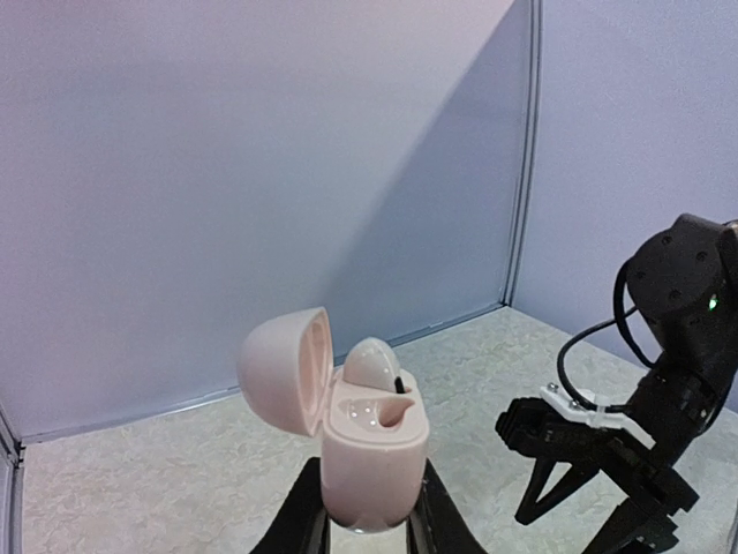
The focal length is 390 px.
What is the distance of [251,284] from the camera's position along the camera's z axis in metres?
0.614

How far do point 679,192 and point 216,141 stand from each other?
0.889m

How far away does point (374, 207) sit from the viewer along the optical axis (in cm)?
71.3

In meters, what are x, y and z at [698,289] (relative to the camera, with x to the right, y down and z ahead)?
(0.163, 0.009, 0.145)

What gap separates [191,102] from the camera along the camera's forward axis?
471 millimetres

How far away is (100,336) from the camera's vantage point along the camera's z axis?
1.585ft

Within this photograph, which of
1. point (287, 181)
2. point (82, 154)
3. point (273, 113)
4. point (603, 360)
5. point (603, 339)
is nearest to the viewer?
point (82, 154)

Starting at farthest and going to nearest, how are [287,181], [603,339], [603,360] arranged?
[603,339]
[603,360]
[287,181]

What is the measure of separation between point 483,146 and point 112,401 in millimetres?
899

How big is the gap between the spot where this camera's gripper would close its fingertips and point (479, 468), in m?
0.473

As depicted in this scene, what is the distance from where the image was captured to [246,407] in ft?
1.904

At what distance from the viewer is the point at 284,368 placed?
0.077 meters

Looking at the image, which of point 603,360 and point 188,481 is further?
point 603,360

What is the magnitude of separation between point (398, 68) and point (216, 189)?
0.389m

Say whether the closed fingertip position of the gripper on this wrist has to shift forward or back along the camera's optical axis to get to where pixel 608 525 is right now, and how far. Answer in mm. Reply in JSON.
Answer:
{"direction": "forward", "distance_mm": 66}

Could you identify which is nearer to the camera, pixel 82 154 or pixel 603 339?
pixel 82 154

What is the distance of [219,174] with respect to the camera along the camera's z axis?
529 mm

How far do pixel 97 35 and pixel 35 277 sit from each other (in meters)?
0.332

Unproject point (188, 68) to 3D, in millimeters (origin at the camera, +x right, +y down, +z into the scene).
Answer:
(-242, -276, 451)

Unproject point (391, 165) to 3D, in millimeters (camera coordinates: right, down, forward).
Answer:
(48, -194, 706)

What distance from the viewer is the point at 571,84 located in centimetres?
80.3

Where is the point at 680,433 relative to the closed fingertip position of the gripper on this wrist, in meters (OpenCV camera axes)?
(0.189, 0.045, 0.077)

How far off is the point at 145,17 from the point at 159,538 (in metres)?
0.645

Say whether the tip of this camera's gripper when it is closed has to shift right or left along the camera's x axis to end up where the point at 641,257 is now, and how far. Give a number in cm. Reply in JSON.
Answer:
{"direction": "right", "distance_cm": 15.5}

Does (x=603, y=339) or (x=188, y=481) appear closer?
(x=188, y=481)

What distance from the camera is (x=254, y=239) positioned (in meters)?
0.593

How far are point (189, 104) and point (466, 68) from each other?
0.568 meters
